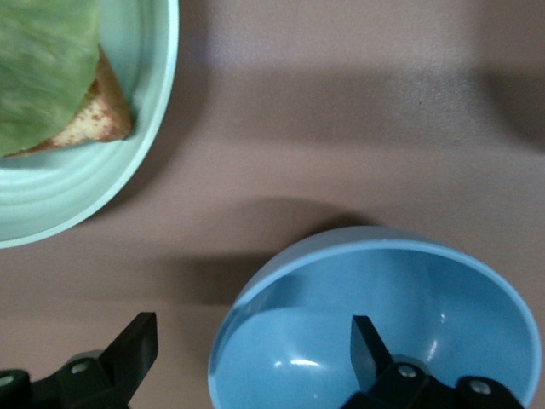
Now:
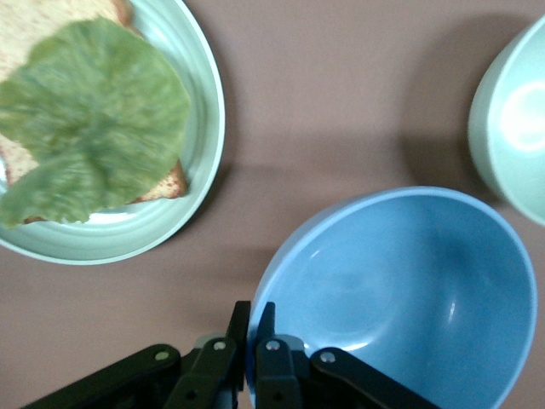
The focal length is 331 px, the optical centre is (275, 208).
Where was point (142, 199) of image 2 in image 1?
[55, 144]
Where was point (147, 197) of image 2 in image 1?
[62, 139]
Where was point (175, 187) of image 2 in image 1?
[106, 121]
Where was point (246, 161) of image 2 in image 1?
[227, 80]
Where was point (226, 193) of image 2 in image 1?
[199, 134]
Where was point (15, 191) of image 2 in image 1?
out of view
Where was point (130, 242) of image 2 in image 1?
[53, 213]
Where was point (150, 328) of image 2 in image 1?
[107, 328]
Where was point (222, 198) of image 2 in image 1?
[193, 143]
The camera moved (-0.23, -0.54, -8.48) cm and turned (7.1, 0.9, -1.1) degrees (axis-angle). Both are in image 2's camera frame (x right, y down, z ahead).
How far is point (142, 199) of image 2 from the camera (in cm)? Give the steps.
In image 1: (55, 144)
Lens distortion: small
With the camera's turn undone = (55, 144) rotated by (-7.1, -0.9, 1.1) degrees = (52, 181)
Shift in x = 52 − 142 = -90 px
Pixels from centre = 52 − 275 = -223 px
Depth = (focal length × move right − pixels from centre × move ahead) ÷ shift = (331 × (-0.23) − (-223) × (-8.48)) ÷ (-90) = (-76.13 − 1891.04) ÷ (-90) = -1967.17 ÷ (-90) = 21.9 cm
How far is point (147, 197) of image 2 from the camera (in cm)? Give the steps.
In image 1: (62, 139)
Lens distortion: small
With the camera's turn undone = (62, 139) rotated by (-7.1, -0.9, 1.1) degrees = (60, 176)
Shift in x = 60 − 147 = -87 px
Pixels from centre = 60 − 275 = -215 px
Depth = (focal length × move right − pixels from centre × move ahead) ÷ shift = (331 × (-0.23) − (-215) × (-8.48)) ÷ (-87) = (-76.13 − 1823.2) ÷ (-87) = -1899.33 ÷ (-87) = 21.8 cm
